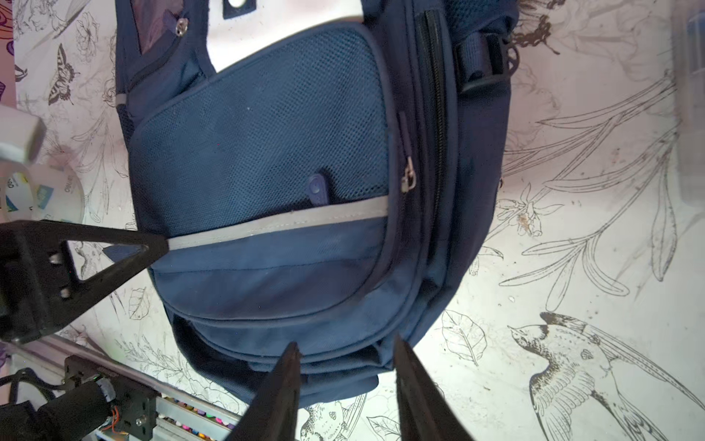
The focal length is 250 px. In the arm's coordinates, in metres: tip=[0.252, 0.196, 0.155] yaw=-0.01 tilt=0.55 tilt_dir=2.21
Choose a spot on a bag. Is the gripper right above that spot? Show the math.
Bag: at (317, 161)
Where the gripper would land: (398, 266)
Gap right in the picture ≈ -0.029 m
Gap up in the picture ≈ 0.077 m
Picture right, in the arm's axes = (cos(yaw), sin(yaw)) = (cos(-0.01), sin(-0.01)) = (1.000, -0.010)
Picture up, in the arm's axes = (-sin(yaw), cos(yaw)) = (0.010, 1.000)
Move = gap right × picture right + gap up × picture up = -0.029 × (1.000, -0.010) + 0.077 × (0.010, 1.000) = (-0.028, 0.077) m
Target = tip + move = (0.252, 0.196) + (-0.028, 0.077) = (0.224, 0.273) m
Distance to move = √((-0.028)² + 0.077²) = 0.082 m
Lined up (within 0.02 m)? 0.082 ≥ 0.02, so no
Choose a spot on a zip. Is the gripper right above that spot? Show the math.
Zip: at (431, 65)
Where the gripper would land: (398, 266)
Gap right in the picture ≈ 0.031 m
Gap up in the picture ≈ 0.124 m
Picture right, in the arm's axes = (cos(yaw), sin(yaw)) = (cos(-0.01), sin(-0.01)) = (1.000, -0.010)
Picture up, in the arm's axes = (-sin(yaw), cos(yaw)) = (0.010, 1.000)
Move = gap right × picture right + gap up × picture up = 0.031 × (1.000, -0.010) + 0.124 × (0.010, 1.000) = (0.032, 0.124) m
Target = tip + move = (0.252, 0.196) + (0.032, 0.124) = (0.284, 0.320) m
Distance to move = √(0.032² + 0.124²) = 0.128 m
Lined up (within 0.02 m)? 0.128 ≥ 0.02, so no
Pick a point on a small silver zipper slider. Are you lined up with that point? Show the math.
Small silver zipper slider: at (182, 23)
Where the gripper would land: (398, 266)
Gap right in the picture ≈ -0.140 m
Gap up in the picture ≈ 0.178 m
Picture right, in the arm's axes = (cos(yaw), sin(yaw)) = (cos(-0.01), sin(-0.01)) = (1.000, -0.010)
Picture up, in the arm's axes = (-sin(yaw), cos(yaw)) = (0.010, 1.000)
Move = gap right × picture right + gap up × picture up = -0.140 × (1.000, -0.010) + 0.178 × (0.010, 1.000) = (-0.138, 0.179) m
Target = tip + move = (0.252, 0.196) + (-0.138, 0.179) = (0.114, 0.375) m
Distance to move = √((-0.138)² + 0.179²) = 0.226 m
Lined up (within 0.02 m)? 0.226 ≥ 0.02, so no
